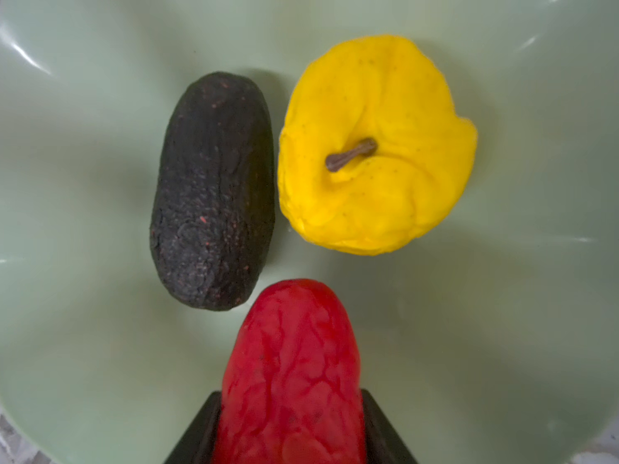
Query: Which side of the yellow fruit seen at (374, 90) is the mint-green fruit bowl seen at (570, 99) on in the image, left or right?
[A] right [B] left
Result: A
Query: For the gripper to reach the yellow fruit seen at (374, 90), is the correct image-space direction down or up?
[A] up [B] down
Result: A
